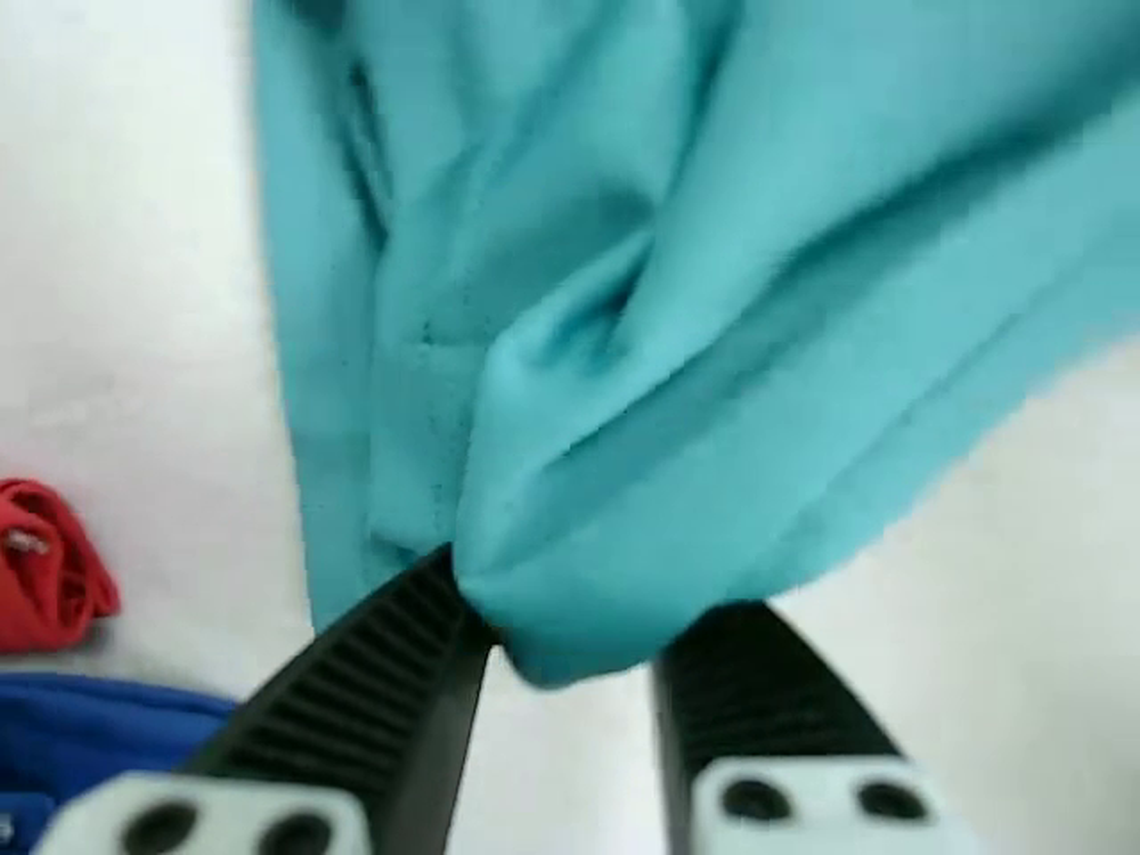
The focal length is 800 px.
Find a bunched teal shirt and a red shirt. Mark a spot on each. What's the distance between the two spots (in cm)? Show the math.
Bunched teal shirt: pixel (715, 319), depth: about 12.0 cm
Red shirt: pixel (43, 570), depth: about 14.1 cm
Offset in the image plane: about 12.1 cm
Depth offset = 14.1 - 12.0 = 2.1 cm
Straight-line distance = sqrt(offset in the image plane^2 + depth offset^2) = sqrt(12.1^2 + 2.1^2) = 12.3 cm
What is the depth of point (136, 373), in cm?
15.3
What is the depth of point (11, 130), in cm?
14.2
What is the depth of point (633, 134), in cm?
12.5
